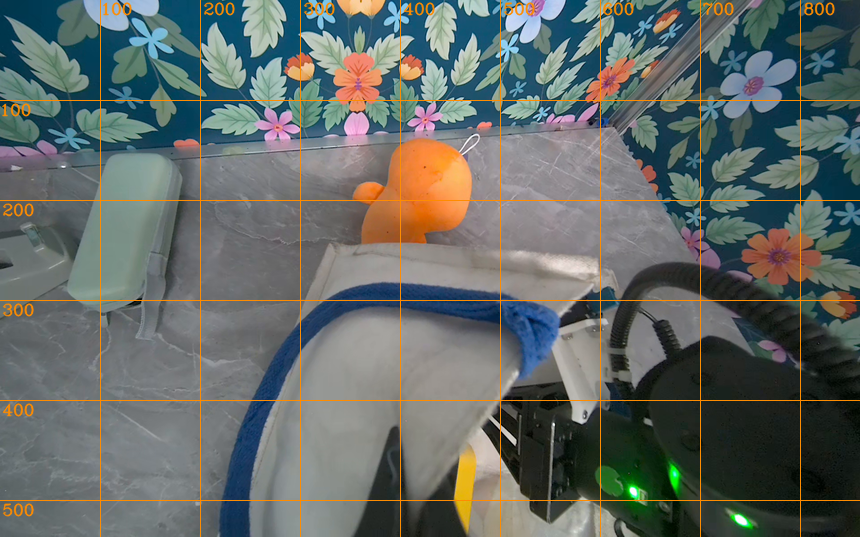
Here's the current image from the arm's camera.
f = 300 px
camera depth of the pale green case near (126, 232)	0.33 m
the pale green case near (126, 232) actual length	0.19 m
